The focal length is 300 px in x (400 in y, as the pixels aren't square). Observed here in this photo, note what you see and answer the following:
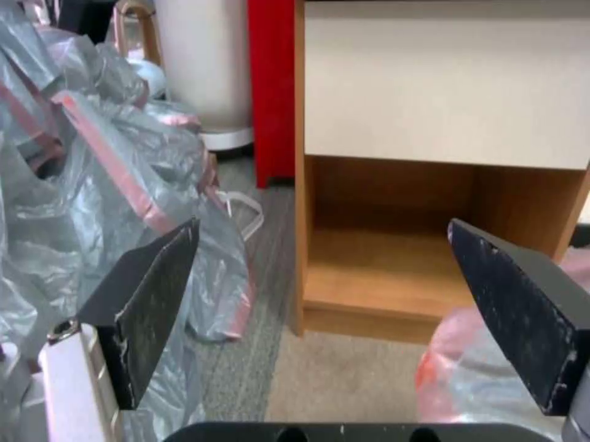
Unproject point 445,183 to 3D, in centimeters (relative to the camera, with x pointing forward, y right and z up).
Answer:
(70.8, 35.8, 6.3)

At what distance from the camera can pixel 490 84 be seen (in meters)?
0.347

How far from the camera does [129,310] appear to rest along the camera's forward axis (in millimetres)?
77

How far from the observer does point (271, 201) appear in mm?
899

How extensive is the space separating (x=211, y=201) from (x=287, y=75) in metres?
0.327

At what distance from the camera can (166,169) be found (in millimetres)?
687

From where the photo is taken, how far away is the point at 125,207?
0.502m

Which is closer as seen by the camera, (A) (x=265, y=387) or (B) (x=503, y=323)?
(B) (x=503, y=323)

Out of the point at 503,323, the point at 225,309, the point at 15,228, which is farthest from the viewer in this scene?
the point at 225,309

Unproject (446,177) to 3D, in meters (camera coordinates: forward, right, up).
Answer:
(0.704, 0.357, 0.074)

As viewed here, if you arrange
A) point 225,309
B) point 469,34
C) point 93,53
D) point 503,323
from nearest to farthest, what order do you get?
1. point 503,323
2. point 469,34
3. point 225,309
4. point 93,53

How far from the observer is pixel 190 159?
2.392 ft

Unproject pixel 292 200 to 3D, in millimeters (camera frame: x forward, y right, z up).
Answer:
(898, -4, 43)

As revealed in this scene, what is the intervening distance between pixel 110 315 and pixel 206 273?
0.540m

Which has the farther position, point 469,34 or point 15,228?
point 15,228

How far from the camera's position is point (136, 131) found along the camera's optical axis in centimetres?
75.3

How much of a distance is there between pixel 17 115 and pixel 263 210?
0.534m

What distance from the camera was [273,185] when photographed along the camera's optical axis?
957mm

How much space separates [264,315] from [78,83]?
2.003 ft

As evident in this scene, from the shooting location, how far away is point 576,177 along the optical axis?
39.0cm

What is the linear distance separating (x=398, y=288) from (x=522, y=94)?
0.294 metres

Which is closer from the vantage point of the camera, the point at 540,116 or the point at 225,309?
the point at 540,116

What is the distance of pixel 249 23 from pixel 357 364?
66.3 centimetres
